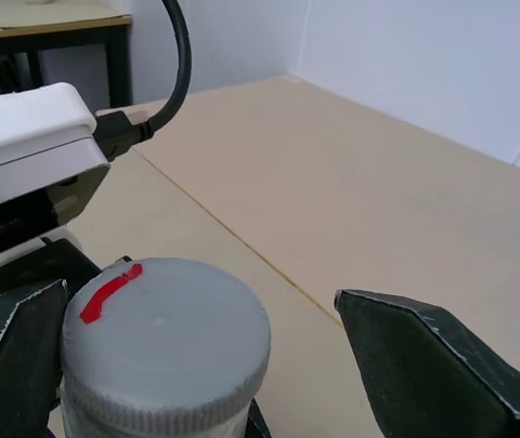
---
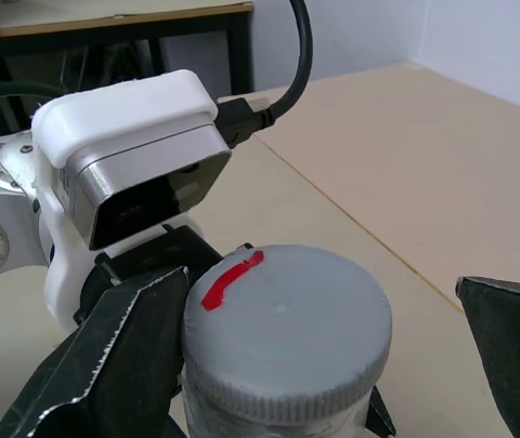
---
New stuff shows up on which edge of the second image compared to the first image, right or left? left
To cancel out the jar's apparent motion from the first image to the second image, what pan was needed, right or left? right
